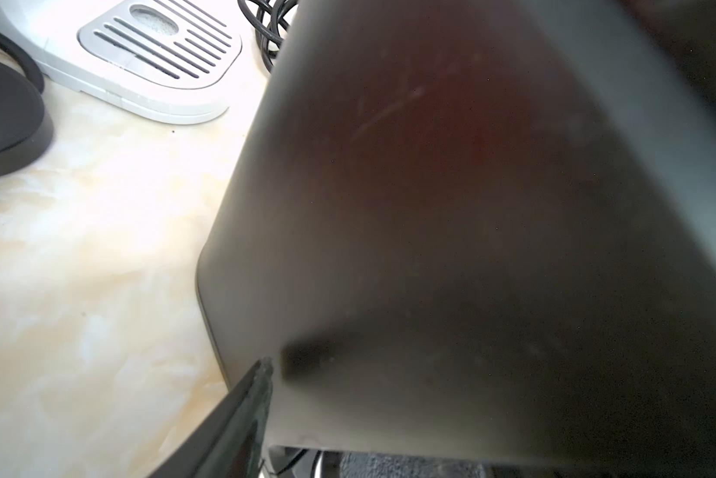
Prompt: What's the end-effector-frame vertical offset between the gripper's line and the white machine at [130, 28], in inches? Roughly is fine. Reply in plain English.
Response: Estimate: 4 inches up.

Prompt: How much approach distance remains between the fingertips and the white machine, in inches? Roughly is fine. Reply in plain English.
Response: 6 inches along the approach axis.

Prompt: How far do the fingertips need to slide left or right to match up with the white machine, in inches? Roughly is fine. Reply in plain English.
Response: About 6 inches to the left, I think.

